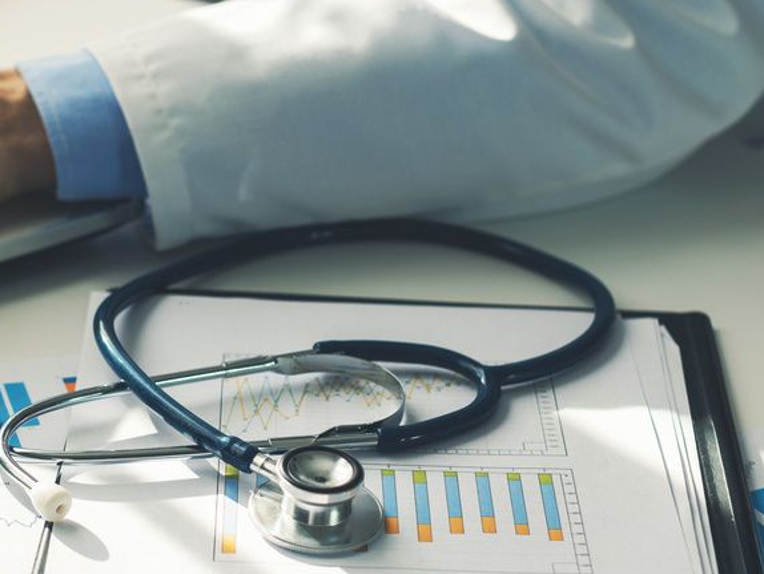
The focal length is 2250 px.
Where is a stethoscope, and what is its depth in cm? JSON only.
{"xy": [297, 464], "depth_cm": 88.1}
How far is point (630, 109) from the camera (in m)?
1.119
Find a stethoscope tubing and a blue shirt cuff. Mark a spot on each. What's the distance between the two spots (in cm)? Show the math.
Stethoscope tubing: at (361, 349), depth: about 97.9 cm
Blue shirt cuff: at (84, 128), depth: about 109.2 cm
Gap across the image: about 16.0 cm
Depth gap = 109.2 - 97.9 = 11.3 cm
Straight-line distance = sqrt(gap across the image^2 + depth gap^2) = sqrt(16.0^2 + 11.3^2) = 19.6 cm
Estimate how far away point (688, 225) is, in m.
1.136
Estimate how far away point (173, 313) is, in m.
1.035
